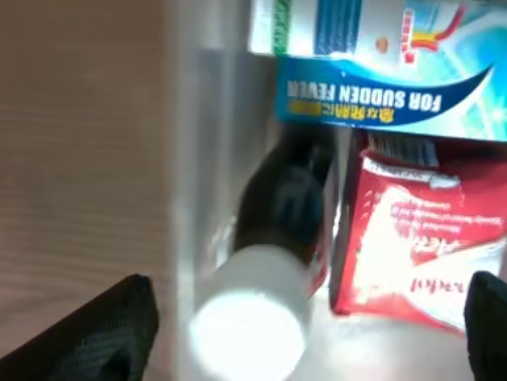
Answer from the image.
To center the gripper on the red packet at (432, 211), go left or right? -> Right.
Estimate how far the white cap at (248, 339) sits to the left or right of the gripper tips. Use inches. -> 0.5 in left.
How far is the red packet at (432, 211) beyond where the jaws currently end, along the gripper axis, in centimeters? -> 7.1 cm.
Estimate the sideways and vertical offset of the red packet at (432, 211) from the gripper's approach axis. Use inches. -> 2.1 in right; 1.1 in down.
